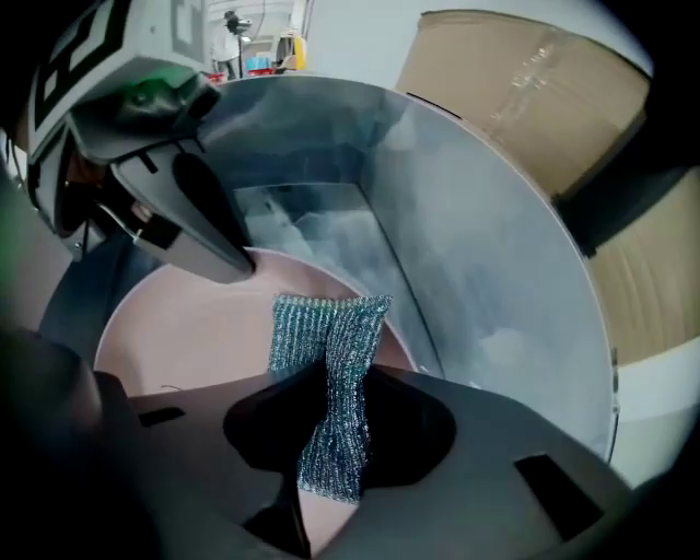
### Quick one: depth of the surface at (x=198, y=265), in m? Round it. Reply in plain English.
Seen from the camera, the surface at (x=198, y=265) lies at a depth of 0.08 metres.

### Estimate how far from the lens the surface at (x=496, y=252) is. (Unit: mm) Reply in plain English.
Relative to the camera, the surface at (x=496, y=252) sits at a depth of 72 millimetres.

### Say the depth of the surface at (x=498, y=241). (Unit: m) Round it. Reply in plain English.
Looking through the camera, the surface at (x=498, y=241) is about 0.07 metres away.

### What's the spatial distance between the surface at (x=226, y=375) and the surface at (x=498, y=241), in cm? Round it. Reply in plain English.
The direct distance between the surface at (x=226, y=375) and the surface at (x=498, y=241) works out to 20 centimetres.

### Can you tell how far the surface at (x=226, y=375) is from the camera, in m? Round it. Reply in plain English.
In this image, the depth of the surface at (x=226, y=375) is roughly 0.10 metres.

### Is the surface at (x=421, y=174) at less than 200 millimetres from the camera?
yep

